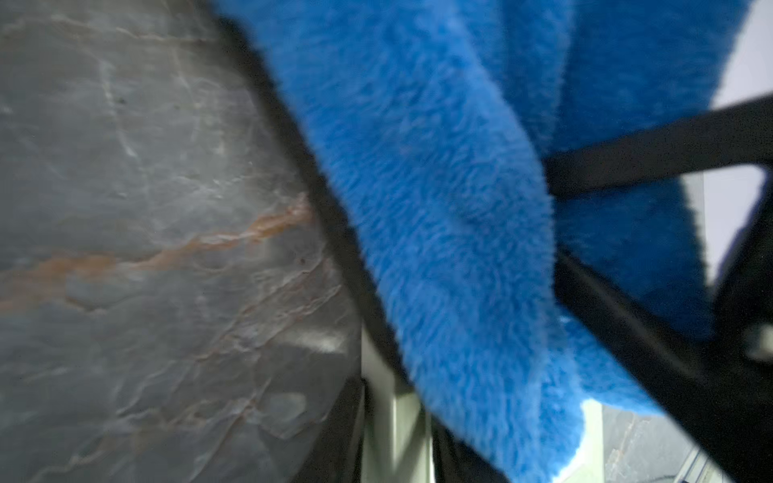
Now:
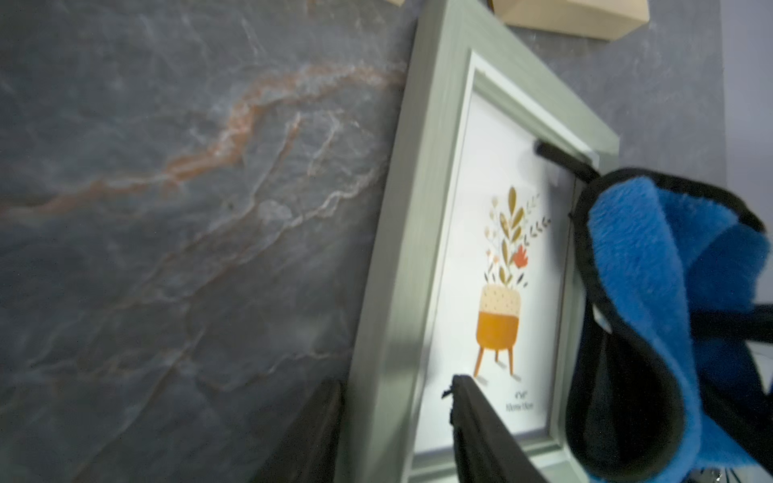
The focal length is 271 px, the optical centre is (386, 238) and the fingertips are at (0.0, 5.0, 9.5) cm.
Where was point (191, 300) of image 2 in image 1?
[262, 350]
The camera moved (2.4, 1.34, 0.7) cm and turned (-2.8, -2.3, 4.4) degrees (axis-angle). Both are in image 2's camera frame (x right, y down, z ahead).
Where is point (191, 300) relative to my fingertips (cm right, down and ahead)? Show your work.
In image 1: (262, 350)
Lens distortion: small
With the camera's turn undone = (262, 350) rotated by (2.8, 2.3, -4.4) degrees = (285, 341)
Shift in x = 285 - 191 = 94 px
Pixels from centre = 285 - 386 = -101 px
Depth = (focal length * move right - pixels from centre * move ahead) / shift = (271 * 2.4 - (-101) * 0.7) / 94 = (650.4 - (-70.7)) / 94 = 721.1 / 94 = 7.7 cm
Right of the camera = (x - centre x) * depth / focal length = (191 - 386) * 7.7 / 271 = -5.5 cm
Down from the camera = (y - centre y) * depth / focal length = (300 - 238) * 7.7 / 271 = 1.8 cm
From the fingertips = (right, down, depth) - fingertips = (-5.5, 1.8, 7.7) - (0.0, 5.0, 9.5) = (-5.5, -3.2, -1.8) cm
Would closing now pinch that exact spot? no
